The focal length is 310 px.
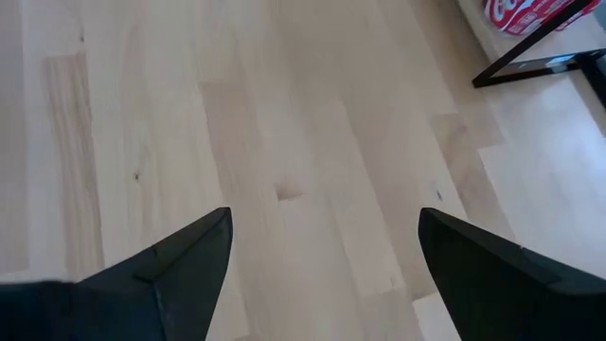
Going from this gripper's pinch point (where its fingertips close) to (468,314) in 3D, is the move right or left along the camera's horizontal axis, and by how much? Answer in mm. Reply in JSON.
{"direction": "right", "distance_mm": 35}

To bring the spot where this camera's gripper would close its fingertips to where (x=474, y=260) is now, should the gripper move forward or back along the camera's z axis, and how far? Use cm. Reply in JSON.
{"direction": "back", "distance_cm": 3.0}

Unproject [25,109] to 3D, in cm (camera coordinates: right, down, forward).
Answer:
(-23.1, -5.1, 25.3)

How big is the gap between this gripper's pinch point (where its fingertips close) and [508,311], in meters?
0.056

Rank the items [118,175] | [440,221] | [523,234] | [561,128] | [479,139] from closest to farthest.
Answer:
1. [440,221]
2. [118,175]
3. [523,234]
4. [479,139]
5. [561,128]

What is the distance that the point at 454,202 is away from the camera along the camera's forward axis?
1.046 feet

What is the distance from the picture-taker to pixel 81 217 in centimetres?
23.7

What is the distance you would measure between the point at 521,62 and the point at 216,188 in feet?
1.185

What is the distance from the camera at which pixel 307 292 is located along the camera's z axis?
25.7cm

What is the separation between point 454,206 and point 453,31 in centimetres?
24.2

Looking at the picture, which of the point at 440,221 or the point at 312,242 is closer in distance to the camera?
the point at 440,221

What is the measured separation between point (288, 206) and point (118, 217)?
0.452ft

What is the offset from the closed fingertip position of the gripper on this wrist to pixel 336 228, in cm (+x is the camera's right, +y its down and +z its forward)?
(2.0, 3.4, 17.1)

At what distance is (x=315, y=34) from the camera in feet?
1.145

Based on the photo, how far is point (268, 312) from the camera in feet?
0.804

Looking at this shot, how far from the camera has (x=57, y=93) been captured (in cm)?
26.3

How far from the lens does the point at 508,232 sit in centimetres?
32.2

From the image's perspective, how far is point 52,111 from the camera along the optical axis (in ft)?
0.844

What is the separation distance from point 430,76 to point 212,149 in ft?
0.884

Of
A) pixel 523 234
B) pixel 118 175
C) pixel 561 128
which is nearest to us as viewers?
pixel 118 175

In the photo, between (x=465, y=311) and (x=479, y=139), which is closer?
(x=465, y=311)

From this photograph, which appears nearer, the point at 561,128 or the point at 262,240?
the point at 262,240

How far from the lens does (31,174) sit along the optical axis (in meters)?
0.238

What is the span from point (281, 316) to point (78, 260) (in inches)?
6.31

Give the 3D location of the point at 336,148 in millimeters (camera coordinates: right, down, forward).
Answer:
(34, -22, 307)

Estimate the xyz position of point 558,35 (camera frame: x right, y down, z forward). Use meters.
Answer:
(0.315, -0.166, 0.374)
